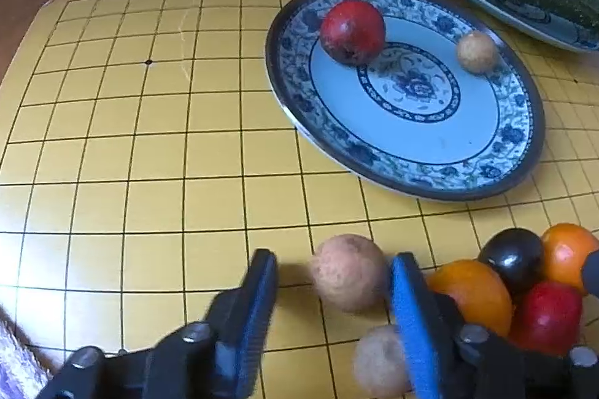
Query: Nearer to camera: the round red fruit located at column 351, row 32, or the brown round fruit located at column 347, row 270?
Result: the brown round fruit
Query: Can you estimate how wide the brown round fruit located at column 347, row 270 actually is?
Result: 2.3 centimetres
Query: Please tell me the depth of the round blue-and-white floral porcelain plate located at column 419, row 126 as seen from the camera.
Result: 17.1 centimetres
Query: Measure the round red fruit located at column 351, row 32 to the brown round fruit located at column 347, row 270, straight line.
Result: 10.5 centimetres
